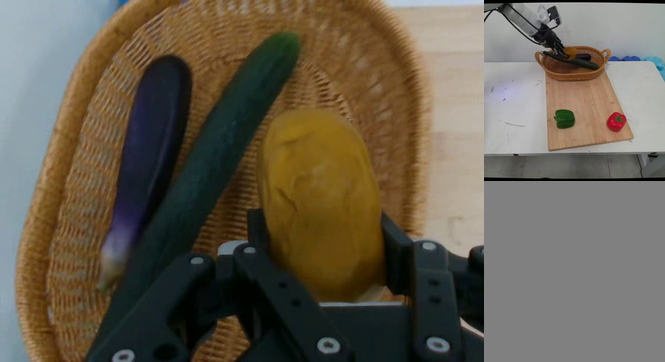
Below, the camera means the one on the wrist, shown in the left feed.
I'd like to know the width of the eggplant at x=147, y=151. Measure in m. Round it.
0.04 m

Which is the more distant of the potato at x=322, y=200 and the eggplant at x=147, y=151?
The eggplant

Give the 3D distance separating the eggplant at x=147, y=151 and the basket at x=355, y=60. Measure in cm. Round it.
18 cm

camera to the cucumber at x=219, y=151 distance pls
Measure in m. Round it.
0.34 m

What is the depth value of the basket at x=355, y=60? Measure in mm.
365 mm

